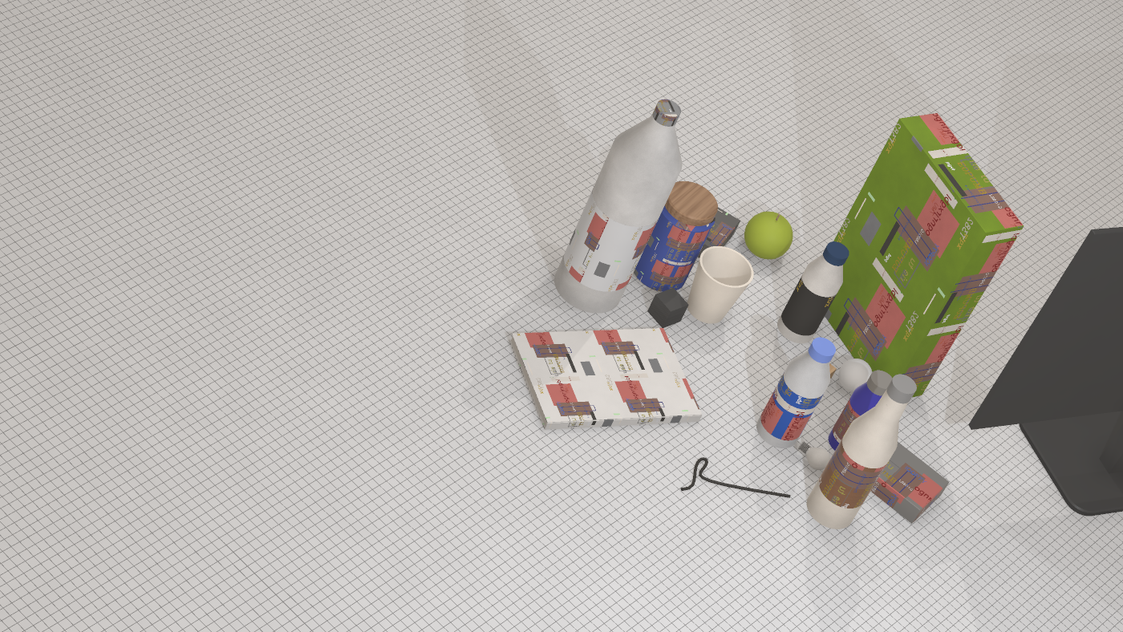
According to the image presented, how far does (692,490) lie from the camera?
3.15 metres

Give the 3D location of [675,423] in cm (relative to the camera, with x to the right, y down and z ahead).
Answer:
(13.8, 13.0, 321.6)

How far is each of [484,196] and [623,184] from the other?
0.29 meters

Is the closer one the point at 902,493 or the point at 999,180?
the point at 902,493

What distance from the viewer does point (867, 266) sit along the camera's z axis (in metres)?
3.34

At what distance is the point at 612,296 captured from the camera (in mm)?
3292

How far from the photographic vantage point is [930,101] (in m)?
3.83

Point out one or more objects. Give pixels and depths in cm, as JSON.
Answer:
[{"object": "bottle", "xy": [796, 395], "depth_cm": 317.9}]

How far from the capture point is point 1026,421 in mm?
3250

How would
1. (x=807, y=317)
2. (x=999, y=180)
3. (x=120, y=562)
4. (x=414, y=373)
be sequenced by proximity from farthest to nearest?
(x=999, y=180), (x=807, y=317), (x=414, y=373), (x=120, y=562)

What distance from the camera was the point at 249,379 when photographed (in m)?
3.05

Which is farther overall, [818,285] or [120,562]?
[818,285]

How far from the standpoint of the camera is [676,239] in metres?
3.30

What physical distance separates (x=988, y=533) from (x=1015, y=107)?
0.86m

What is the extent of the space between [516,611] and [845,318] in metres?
0.70

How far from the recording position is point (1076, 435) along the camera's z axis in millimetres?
3411

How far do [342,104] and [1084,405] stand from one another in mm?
1017

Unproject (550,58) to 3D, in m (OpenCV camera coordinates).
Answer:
(-0.015, -0.352, 3.627)
